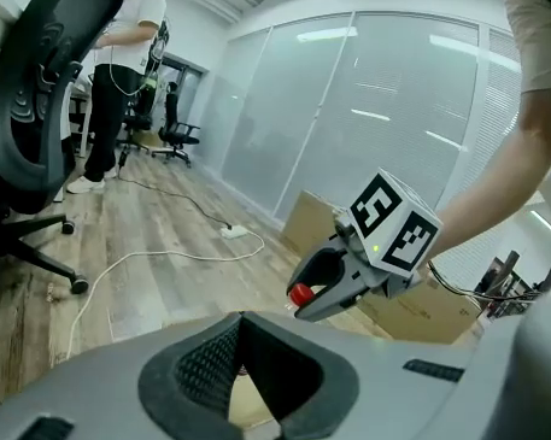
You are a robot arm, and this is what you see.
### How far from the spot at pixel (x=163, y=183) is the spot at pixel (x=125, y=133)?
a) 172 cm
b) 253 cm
a

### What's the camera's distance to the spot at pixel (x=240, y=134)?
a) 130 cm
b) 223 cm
b

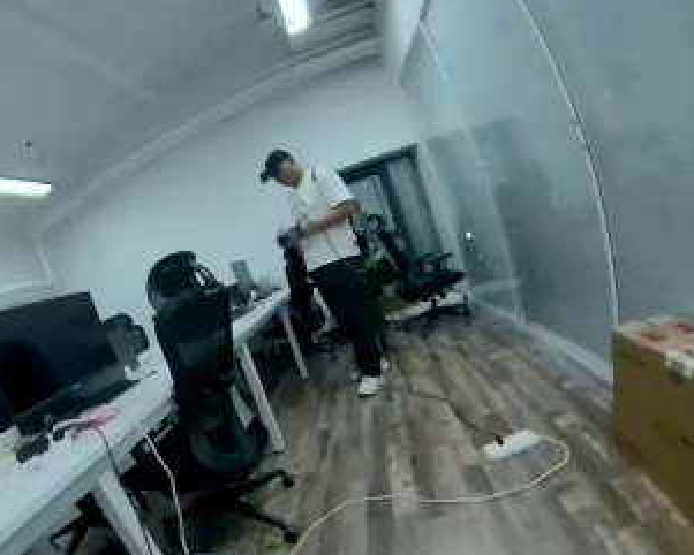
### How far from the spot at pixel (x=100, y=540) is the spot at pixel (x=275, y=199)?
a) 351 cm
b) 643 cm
a

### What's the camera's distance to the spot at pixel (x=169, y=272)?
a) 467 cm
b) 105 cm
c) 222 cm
b

